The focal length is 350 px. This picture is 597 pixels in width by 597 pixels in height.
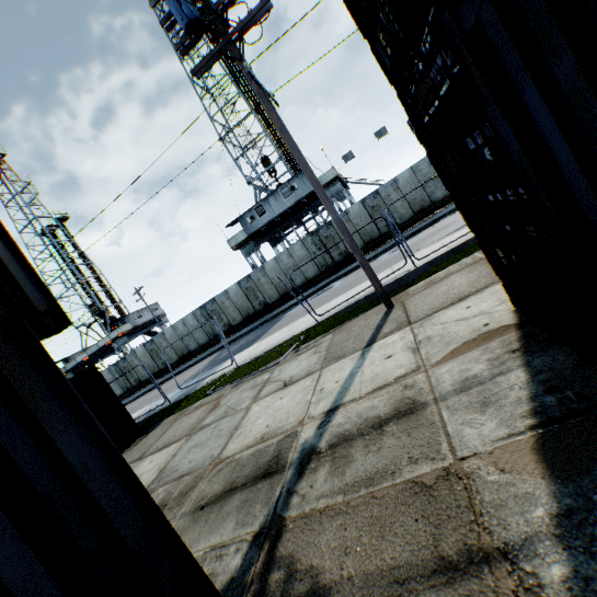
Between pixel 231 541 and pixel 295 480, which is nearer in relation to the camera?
pixel 231 541

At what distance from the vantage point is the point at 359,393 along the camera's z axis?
5411mm

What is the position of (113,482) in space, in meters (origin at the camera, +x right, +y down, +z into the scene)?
(-1.08, 1.08, 1.97)

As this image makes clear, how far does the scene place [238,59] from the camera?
8171 millimetres

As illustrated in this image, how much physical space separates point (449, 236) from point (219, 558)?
1255 cm

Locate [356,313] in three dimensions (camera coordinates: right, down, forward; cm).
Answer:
(174, 49, 1070)

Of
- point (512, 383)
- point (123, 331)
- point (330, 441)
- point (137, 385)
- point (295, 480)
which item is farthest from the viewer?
point (123, 331)

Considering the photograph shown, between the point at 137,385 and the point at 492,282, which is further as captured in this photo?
the point at 137,385

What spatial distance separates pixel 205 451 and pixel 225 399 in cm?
308

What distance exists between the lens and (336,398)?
5.74 metres

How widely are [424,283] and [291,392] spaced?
14.9ft

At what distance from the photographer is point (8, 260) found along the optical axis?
3643 millimetres

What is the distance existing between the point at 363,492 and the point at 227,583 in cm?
156

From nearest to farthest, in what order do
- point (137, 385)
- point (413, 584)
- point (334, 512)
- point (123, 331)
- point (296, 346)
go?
point (413, 584) → point (334, 512) → point (296, 346) → point (137, 385) → point (123, 331)

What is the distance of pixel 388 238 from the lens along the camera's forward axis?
80.1 ft

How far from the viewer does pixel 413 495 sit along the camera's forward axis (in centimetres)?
303

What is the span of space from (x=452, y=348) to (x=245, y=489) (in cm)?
348

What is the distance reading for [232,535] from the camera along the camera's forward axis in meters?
3.90

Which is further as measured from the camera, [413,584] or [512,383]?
[512,383]

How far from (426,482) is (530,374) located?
1593mm

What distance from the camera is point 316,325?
1257cm

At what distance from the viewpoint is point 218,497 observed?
16.0 feet

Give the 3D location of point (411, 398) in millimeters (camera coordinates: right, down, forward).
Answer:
(1420, 1272, 4477)
